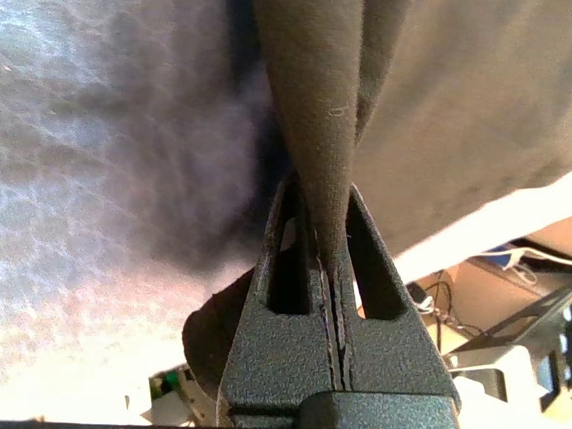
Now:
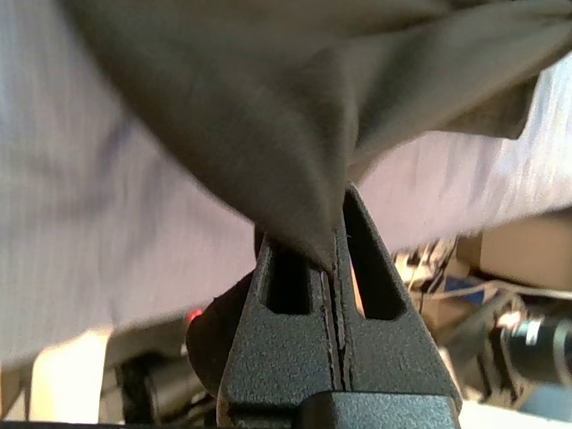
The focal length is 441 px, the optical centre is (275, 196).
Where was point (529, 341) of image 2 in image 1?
out of view
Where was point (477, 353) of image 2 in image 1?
[551, 348]
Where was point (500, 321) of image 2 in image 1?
out of view
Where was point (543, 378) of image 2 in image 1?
out of view
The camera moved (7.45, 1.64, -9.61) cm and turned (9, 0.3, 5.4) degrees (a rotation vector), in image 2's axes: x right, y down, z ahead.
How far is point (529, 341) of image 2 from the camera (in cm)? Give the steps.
In image 1: out of view, so can't triangulate
Depth ~ 56.4 cm
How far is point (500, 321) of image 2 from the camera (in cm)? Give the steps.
In image 1: out of view, so can't triangulate
Depth ~ 61.0 cm
